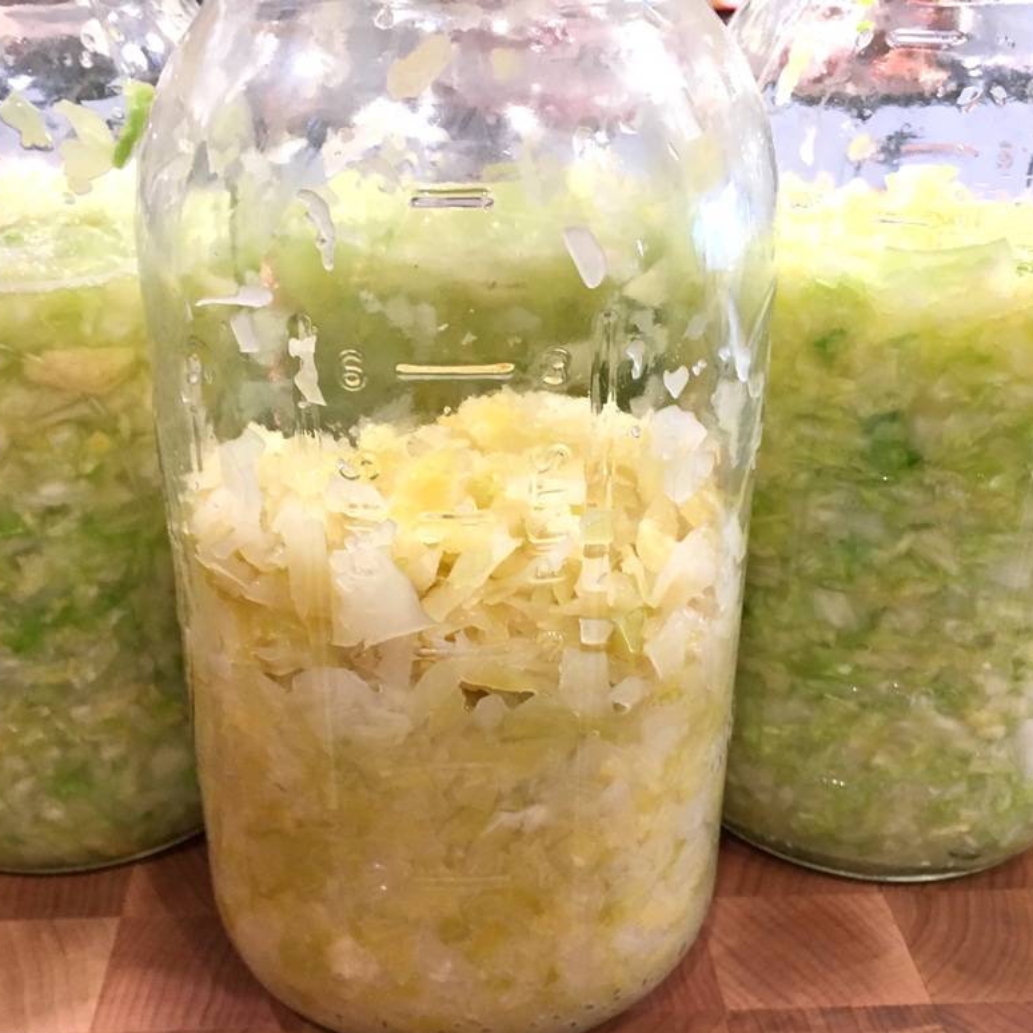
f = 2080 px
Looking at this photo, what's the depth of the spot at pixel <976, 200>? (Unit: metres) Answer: It's about 0.474 metres away.
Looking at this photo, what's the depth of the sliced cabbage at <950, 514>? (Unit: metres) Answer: It's about 0.478 metres away.
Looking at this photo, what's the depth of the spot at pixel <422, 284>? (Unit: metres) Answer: It's about 0.436 metres away.
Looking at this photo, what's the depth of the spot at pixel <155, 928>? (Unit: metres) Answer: It's about 0.510 metres away.
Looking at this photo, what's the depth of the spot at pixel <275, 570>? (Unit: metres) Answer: It's about 0.420 metres away.
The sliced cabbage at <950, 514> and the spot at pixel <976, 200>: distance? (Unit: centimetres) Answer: Approximately 7.2 centimetres.
